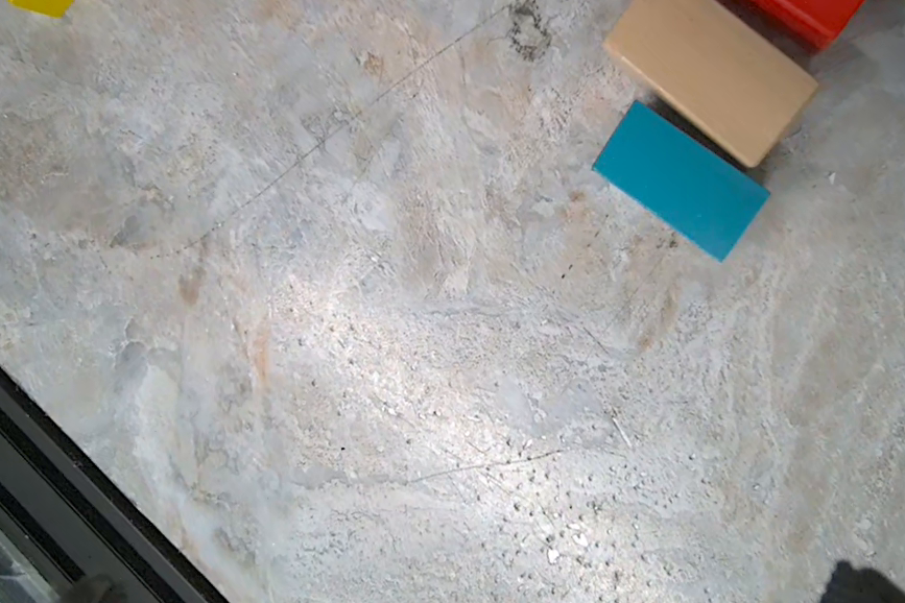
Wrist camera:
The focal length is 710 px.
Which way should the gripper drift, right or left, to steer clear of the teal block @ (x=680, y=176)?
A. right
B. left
B.
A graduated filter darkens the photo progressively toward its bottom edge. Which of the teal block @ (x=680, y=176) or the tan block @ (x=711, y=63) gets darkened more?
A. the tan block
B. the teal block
B.
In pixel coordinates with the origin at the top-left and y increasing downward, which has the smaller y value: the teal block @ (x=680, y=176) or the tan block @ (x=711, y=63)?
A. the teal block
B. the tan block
B.
